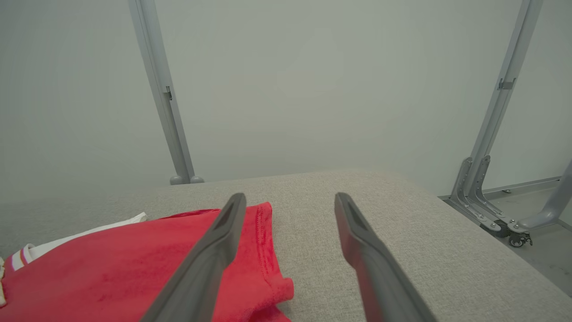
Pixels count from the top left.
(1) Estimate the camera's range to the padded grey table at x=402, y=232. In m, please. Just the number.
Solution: 0.257
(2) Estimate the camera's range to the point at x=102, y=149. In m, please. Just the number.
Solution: 0.618
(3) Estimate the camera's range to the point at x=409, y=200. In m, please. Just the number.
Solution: 0.323
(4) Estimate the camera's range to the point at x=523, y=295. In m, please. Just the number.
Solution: 0.185
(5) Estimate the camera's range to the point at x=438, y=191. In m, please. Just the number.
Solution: 0.823
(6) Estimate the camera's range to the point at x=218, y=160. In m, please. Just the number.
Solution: 0.669
